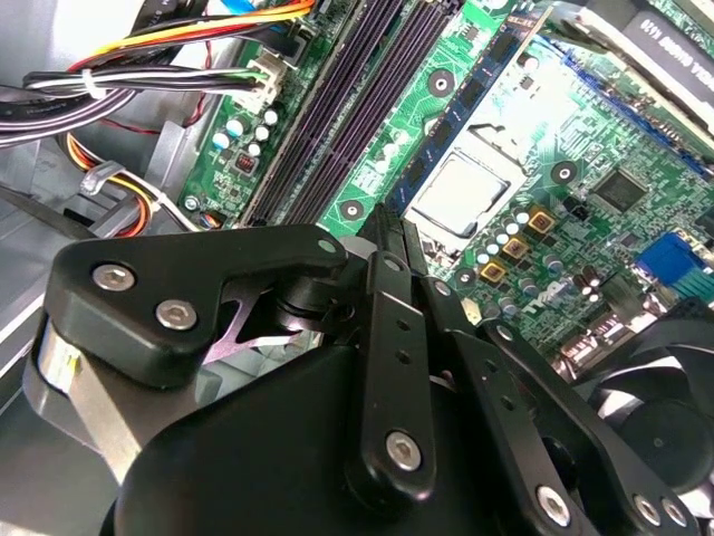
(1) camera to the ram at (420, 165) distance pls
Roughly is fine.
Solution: 21 cm
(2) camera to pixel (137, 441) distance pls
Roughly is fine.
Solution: 6 cm
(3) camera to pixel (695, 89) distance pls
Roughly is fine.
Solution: 13 cm
